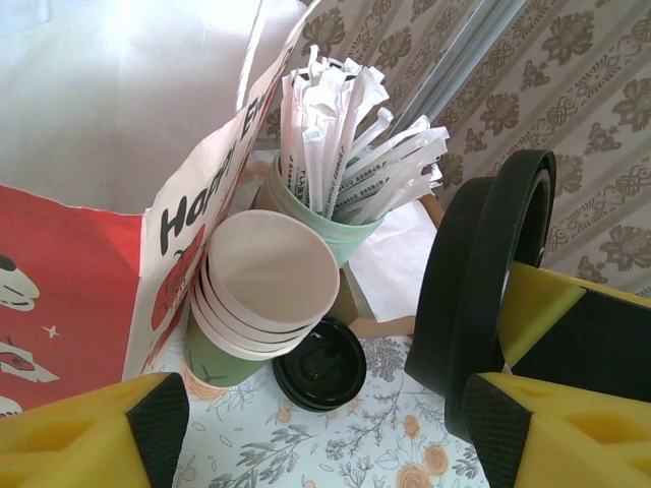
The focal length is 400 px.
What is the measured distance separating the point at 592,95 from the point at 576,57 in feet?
0.196

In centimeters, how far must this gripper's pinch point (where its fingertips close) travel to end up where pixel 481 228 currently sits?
5.7

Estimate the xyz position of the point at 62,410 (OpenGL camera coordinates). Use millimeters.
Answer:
(-49, -31, -73)

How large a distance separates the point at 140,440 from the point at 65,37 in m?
0.241

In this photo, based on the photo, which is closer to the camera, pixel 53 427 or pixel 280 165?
pixel 53 427

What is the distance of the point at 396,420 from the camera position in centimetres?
40.4

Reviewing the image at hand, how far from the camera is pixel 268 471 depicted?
1.059 ft

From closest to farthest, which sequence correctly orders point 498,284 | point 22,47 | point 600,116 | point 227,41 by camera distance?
1. point 498,284
2. point 22,47
3. point 227,41
4. point 600,116

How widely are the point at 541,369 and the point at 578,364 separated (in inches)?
0.42

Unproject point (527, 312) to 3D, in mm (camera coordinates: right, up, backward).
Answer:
(67, -23, -132)

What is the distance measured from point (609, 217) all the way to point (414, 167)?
419 millimetres

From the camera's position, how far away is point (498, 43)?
636 millimetres

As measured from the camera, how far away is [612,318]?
0.114 metres

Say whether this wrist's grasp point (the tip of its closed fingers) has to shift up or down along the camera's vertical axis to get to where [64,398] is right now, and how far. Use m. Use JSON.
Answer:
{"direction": "down", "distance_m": 0.044}

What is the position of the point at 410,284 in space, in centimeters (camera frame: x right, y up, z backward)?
(9.8, -4.8, -47.7)

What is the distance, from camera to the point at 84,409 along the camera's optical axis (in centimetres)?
7.2

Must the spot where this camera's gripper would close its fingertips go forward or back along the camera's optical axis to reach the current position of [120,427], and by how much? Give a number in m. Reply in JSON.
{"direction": "back", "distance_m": 0.026}

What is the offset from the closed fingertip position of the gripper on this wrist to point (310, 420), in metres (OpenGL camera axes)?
(-0.019, -0.128, -0.271)

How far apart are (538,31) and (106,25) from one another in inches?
23.57

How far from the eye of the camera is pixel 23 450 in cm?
6.3

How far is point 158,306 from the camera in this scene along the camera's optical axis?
6.34 inches

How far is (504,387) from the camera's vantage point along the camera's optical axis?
0.270ft

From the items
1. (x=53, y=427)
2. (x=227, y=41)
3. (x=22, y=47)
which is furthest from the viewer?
(x=227, y=41)

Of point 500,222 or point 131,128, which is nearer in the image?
point 500,222

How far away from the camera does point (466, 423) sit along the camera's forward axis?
0.101m

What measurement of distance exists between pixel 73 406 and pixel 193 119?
0.919 feet
